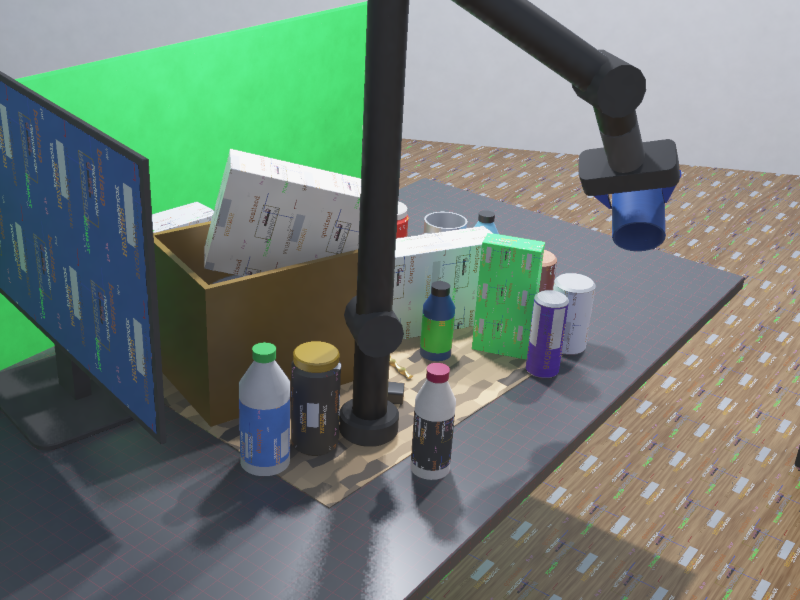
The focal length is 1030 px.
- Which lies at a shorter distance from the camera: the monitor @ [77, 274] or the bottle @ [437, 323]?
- The monitor
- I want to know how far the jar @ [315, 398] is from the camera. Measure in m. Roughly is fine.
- 1.4 m
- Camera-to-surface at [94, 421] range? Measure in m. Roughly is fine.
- 1.5 m
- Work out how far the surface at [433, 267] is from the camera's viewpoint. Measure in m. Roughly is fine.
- 1.7 m
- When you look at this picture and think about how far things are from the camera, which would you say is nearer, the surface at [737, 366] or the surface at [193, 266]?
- The surface at [193, 266]
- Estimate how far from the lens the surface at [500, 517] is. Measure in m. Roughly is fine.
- 1.4 m
